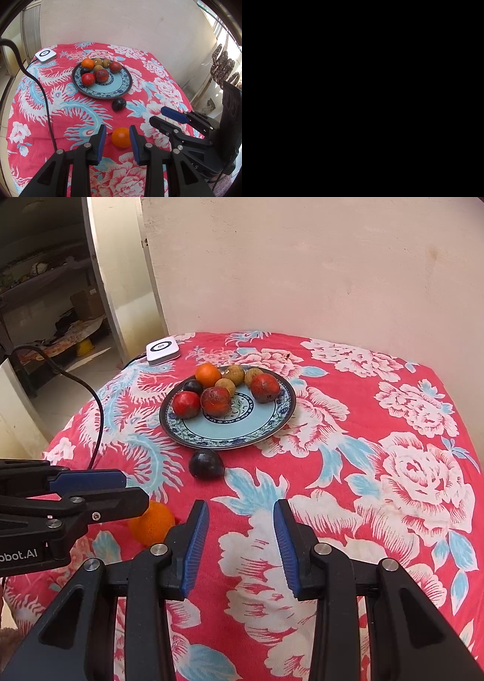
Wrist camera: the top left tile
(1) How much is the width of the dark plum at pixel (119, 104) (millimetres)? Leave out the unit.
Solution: 29
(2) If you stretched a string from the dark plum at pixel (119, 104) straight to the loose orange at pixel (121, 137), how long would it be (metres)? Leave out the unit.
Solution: 0.063
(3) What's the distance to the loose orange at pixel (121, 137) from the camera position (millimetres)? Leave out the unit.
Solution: 129
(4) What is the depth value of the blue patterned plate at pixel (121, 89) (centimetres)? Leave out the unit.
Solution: 21.3
